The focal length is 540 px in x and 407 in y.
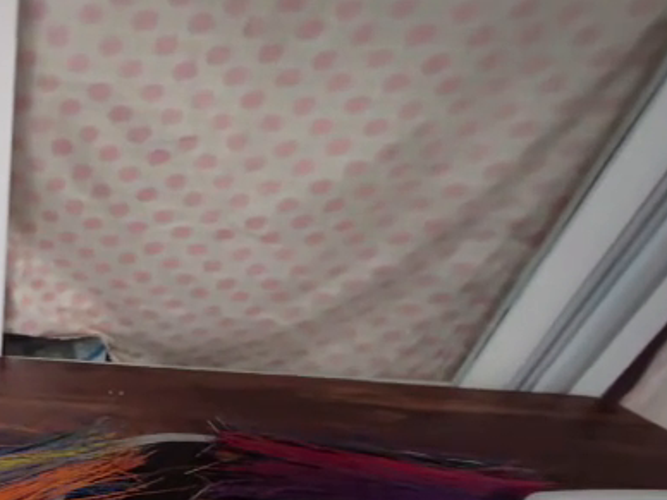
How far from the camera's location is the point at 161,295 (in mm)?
802

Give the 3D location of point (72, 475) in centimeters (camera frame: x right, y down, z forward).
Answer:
(-20.1, 26.7, 42.3)

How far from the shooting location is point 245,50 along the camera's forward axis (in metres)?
0.70

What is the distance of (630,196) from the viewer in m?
0.93

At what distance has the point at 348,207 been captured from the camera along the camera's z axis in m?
0.84

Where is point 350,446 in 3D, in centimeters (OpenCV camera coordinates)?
(2.6, 25.5, 58.6)

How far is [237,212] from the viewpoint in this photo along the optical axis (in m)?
0.78

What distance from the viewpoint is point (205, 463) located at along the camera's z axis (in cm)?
51.3

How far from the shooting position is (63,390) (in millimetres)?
586

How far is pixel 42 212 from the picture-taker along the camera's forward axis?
0.69m

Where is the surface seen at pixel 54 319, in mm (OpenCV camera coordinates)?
(-363, 121, 724)

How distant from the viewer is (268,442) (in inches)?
21.61
